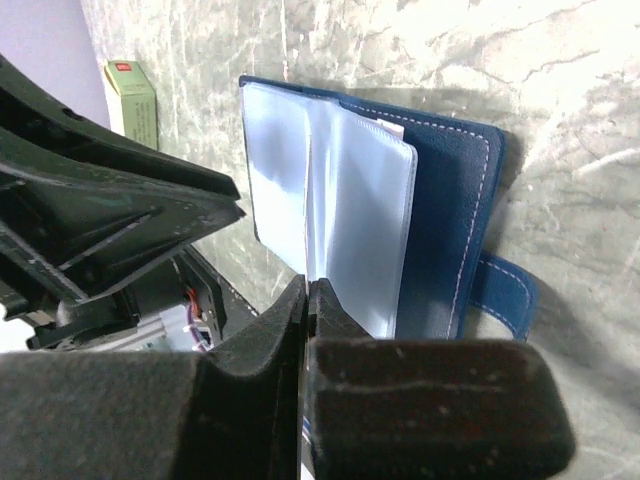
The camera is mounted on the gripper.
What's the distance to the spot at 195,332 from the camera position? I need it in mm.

528 mm

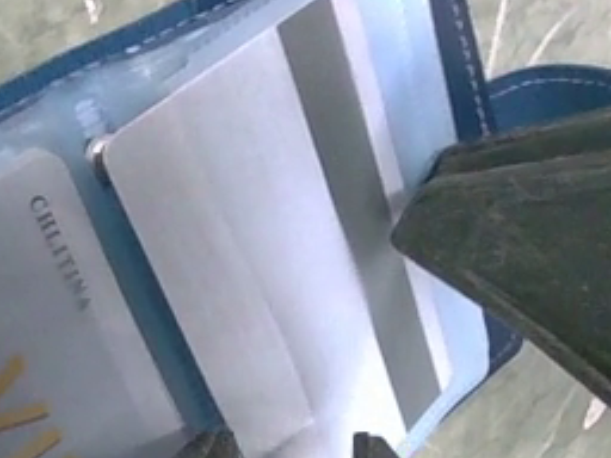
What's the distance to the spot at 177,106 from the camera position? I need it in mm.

136 mm

